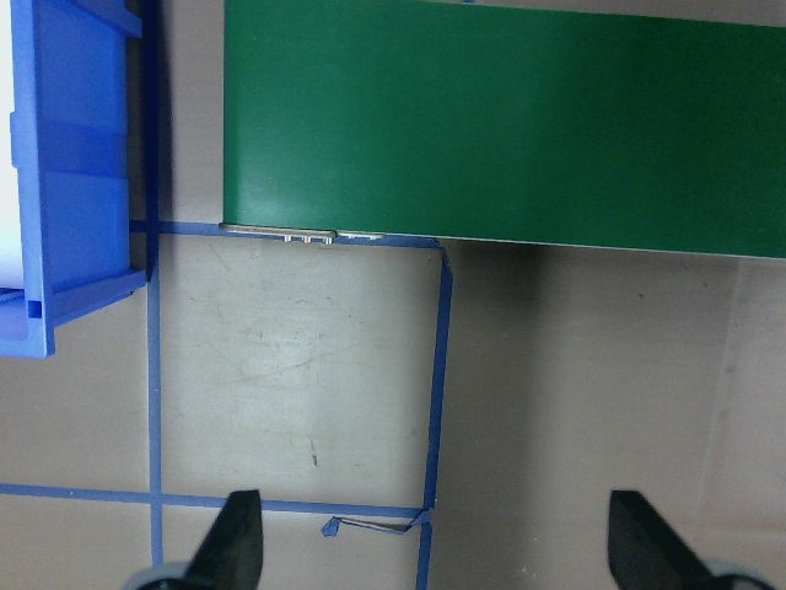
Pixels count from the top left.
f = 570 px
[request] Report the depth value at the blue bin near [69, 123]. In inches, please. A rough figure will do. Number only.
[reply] 14
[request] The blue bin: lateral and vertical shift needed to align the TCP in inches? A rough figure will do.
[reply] left: 9, up: 6
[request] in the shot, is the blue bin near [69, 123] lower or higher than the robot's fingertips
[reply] higher
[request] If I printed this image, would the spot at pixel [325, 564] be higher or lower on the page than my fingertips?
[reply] lower
